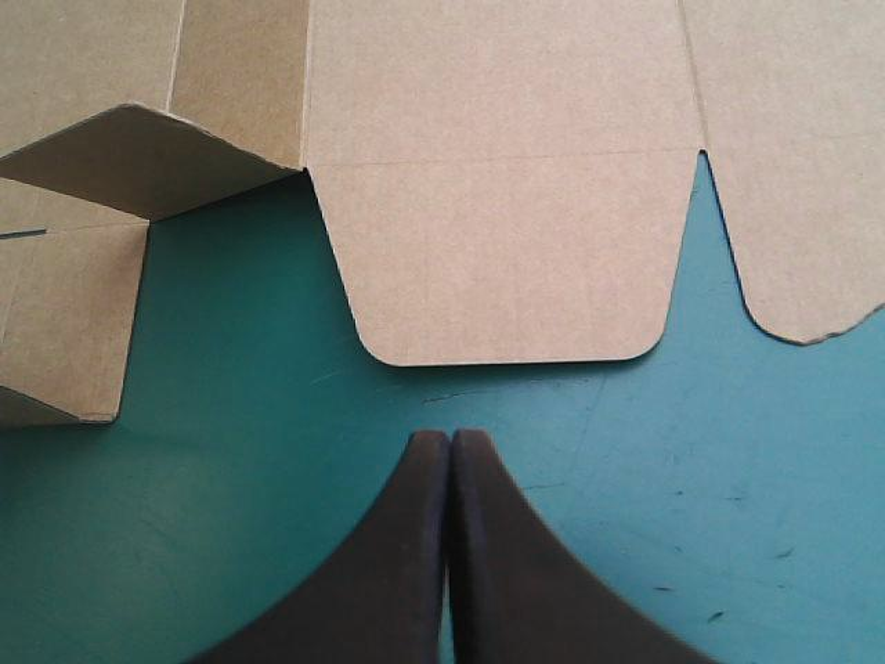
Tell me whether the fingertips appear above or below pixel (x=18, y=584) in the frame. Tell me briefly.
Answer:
In the frame, the fingertips are above pixel (x=18, y=584).
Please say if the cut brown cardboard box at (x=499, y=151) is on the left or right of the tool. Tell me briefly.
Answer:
Right, as far as I can tell.
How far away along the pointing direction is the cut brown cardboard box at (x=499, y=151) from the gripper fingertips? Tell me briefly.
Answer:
9.0 inches forward.
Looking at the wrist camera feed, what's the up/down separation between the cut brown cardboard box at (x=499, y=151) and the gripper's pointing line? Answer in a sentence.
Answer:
Move 0.9 inches up.
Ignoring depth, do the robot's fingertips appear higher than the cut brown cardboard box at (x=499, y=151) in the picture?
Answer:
No.
